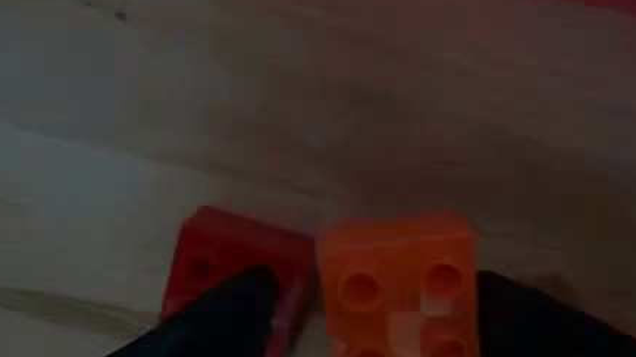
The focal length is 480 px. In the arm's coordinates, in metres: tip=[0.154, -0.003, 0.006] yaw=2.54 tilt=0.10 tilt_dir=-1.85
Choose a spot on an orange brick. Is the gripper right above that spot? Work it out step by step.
Orange brick: at (407, 332)
Spot straight below the gripper: (377, 284)
Offset right in the picture: about 0.006 m
Offset up in the picture: about -0.003 m
Picture right, in the arm's axes = (cos(yaw), sin(yaw)) = (cos(2.54), sin(2.54)) = (-0.824, 0.566)
Picture up, in the arm's axes = (-sin(yaw), cos(yaw)) = (-0.566, -0.824)
Move = offset right * picture right + offset up * picture up = 0.006 * (-0.824, 0.566) + (-0.003) * (-0.566, -0.824) = (-0.003, 0.006) m
New position = tip + move = (0.154, -0.003) + (-0.003, 0.006) = (0.151, 0.003) m
Distance to move = sqrt((-0.003)^2 + 0.006^2) = 0.007 m
Lined up (within 0.02 m)? 0.007 < 0.02, so yes
